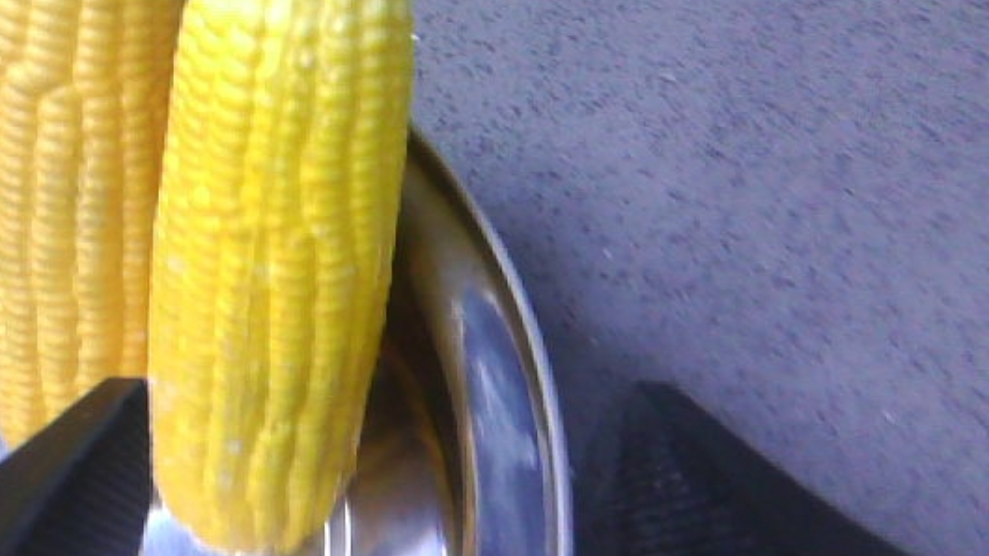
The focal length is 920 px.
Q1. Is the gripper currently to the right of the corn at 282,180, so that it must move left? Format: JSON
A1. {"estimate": true}

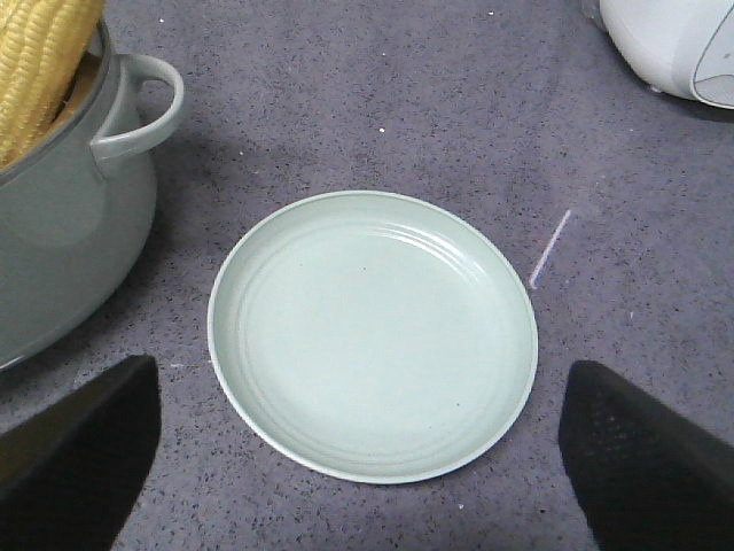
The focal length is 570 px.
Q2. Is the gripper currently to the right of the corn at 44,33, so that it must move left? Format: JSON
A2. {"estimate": true}

